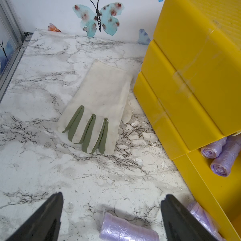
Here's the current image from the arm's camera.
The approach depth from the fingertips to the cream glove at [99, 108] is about 26 cm.
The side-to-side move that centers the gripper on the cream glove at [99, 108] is 3 cm left.
